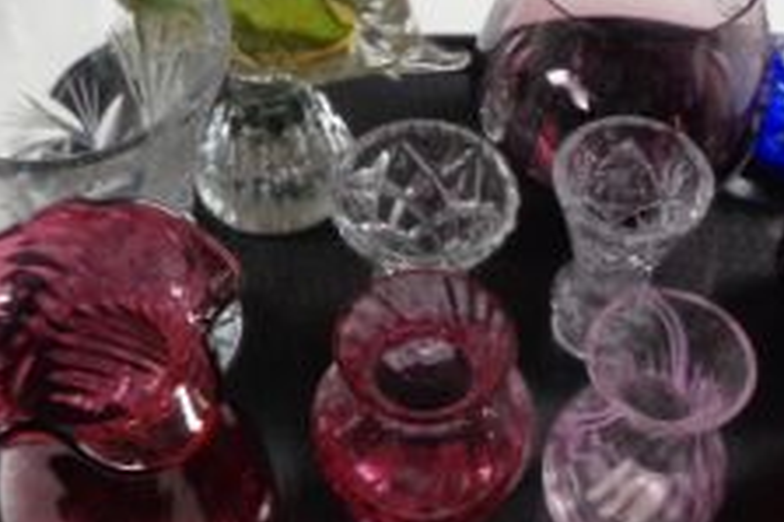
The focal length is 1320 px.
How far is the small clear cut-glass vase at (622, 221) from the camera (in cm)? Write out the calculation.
Opposite edges: (706, 156), (551, 332)
Actual span ≈ 7.6 cm
Span in pixels = √((706 - 551)² + (332 - 156)²) = 235 px
Distance from the camera = focal length × actual span / span in pixels = 1320 × 7.6 / 235 = 42.7 cm
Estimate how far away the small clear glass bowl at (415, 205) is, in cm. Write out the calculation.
Opposite edges: (334, 199), (521, 199)
Actual span ≈ 6.5 cm
Span in pixels = 521 - 334 = 187 px
Distance from the camera = focal length × actual span / span in pixels = 1320 × 6.5 / 187 = 45.9 cm
